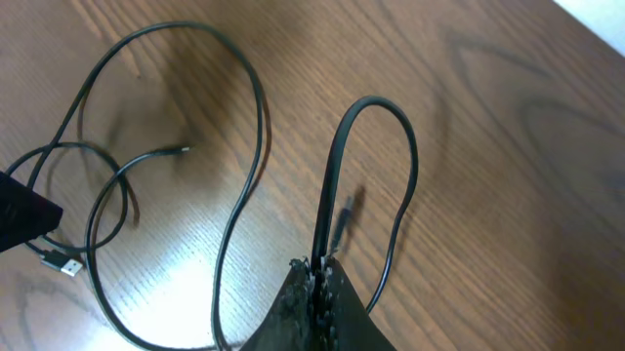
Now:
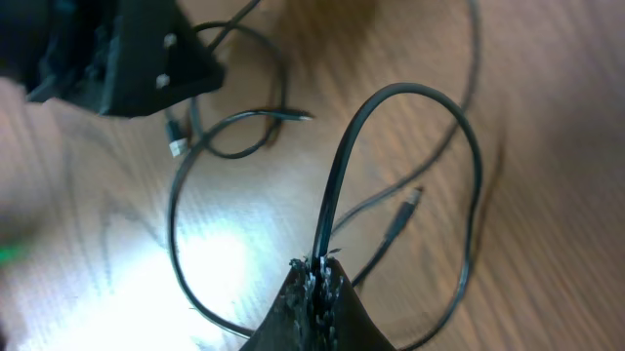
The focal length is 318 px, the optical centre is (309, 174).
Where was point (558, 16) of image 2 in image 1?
[373, 31]
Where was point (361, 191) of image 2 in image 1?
[256, 208]
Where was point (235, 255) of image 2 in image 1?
[159, 296]
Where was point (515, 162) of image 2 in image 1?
[372, 151]
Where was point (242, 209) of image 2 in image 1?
[155, 252]
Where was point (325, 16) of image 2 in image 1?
[191, 68]
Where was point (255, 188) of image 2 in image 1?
[163, 231]
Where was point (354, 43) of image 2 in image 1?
[220, 85]
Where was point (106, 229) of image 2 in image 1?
[25, 310]
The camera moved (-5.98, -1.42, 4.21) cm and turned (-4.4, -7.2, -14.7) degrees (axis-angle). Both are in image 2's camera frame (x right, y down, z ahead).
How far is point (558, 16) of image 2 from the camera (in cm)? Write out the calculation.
Same point in image 1: (373, 31)
Lens distortion: small
Without the rotation = (373, 31) rotated by (4.4, 7.2, 14.7) degrees = (460, 22)
Parallax in x = 460 − 558 = -98 px
Pixels from centre = 460 − 309 = 151 px
Depth = (focal length × move right − pixels from centre × move ahead) ÷ parallax = (318 × (-5.98) − 151 × 4.21) ÷ (-98) = (-1901.64 − 635.71) ÷ (-98) = -2537.35 ÷ (-98) = 25.9 cm
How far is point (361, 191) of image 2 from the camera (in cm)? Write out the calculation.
Same point in image 1: (256, 208)
Lens distortion: small
Without the rotation = (256, 208) rotated by (4.4, 7.2, 14.7) degrees = (293, 174)
Parallax in x = 293 − 361 = -68 px
Pixels from centre = 293 − 309 = -16 px
Depth = (focal length × move right − pixels from centre × move ahead) ÷ parallax = (318 × (-5.98) − (-16) × 4.21) ÷ (-68) = (-1901.64 − (-67.36)) ÷ (-68) = -1834.28 ÷ (-68) = 27.0 cm
